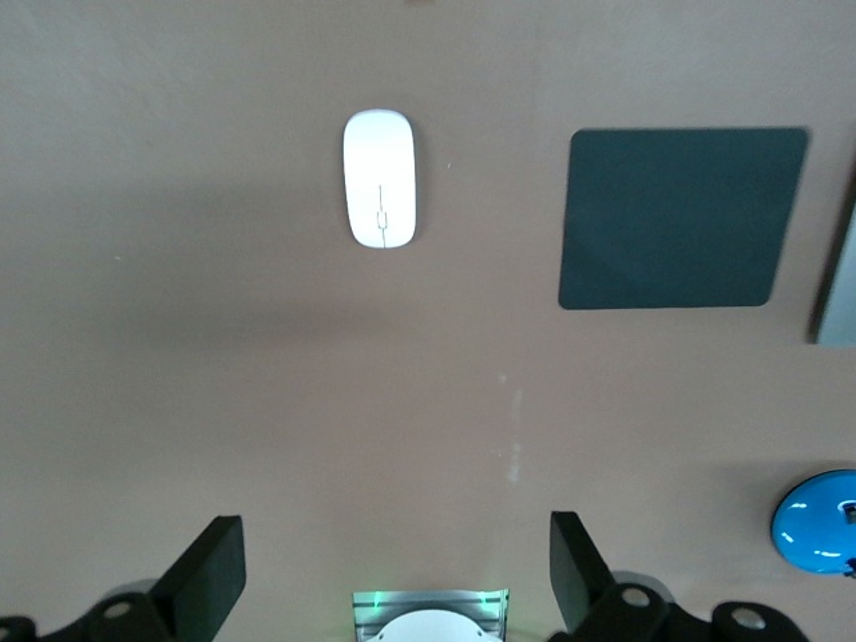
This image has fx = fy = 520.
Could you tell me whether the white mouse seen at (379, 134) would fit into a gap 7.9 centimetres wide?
Yes.
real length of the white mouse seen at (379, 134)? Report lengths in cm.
11.3 centimetres.
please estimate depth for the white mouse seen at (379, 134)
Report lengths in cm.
41.9 centimetres.
